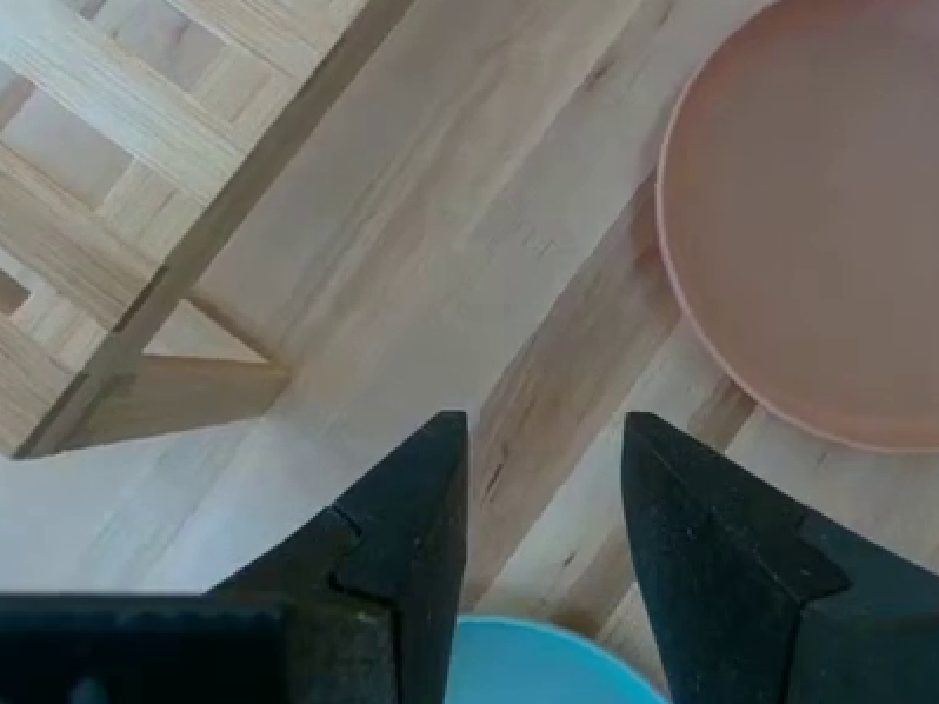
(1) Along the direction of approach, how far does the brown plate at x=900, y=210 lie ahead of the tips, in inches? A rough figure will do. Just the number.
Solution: 8
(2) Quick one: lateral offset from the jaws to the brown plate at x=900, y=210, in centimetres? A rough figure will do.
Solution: 16 to the right
